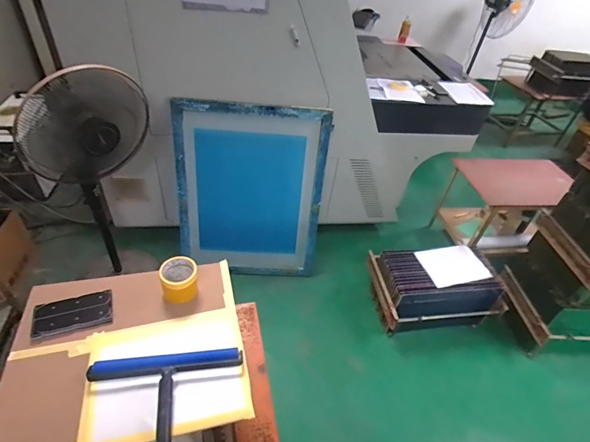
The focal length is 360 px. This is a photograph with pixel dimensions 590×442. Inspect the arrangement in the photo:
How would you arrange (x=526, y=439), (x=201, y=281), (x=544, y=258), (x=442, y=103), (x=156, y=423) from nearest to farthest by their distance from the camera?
(x=156, y=423), (x=201, y=281), (x=526, y=439), (x=544, y=258), (x=442, y=103)

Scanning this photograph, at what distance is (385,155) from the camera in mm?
2013

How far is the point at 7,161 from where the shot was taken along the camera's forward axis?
5.749 feet

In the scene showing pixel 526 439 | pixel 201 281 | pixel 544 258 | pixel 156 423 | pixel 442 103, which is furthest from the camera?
pixel 442 103

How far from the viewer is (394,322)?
1656 millimetres

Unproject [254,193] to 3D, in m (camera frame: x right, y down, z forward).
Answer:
(-0.213, -0.146, 1.874)

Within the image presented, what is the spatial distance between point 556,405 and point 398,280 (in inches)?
32.91

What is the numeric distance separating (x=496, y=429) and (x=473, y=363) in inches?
11.35

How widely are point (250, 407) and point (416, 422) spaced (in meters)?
1.191

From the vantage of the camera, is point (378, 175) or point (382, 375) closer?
point (382, 375)

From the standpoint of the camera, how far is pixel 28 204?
6.545 feet

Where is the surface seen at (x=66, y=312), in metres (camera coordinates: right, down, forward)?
(-0.537, 0.215, 0.837)

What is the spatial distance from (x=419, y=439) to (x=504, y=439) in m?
0.334

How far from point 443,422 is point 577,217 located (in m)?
1.064

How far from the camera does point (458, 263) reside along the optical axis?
1.777m

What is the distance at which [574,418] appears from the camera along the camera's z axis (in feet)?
4.920

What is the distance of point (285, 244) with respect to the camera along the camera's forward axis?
79.22 inches

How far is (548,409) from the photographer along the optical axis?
153.4 cm

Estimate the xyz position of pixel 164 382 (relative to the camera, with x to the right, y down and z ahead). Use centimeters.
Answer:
(-26.6, 32.9, 72.9)

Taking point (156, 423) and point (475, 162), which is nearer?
point (156, 423)

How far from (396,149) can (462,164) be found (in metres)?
0.437

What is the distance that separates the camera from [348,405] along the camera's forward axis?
1.690 metres

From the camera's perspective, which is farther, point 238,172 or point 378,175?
point 378,175
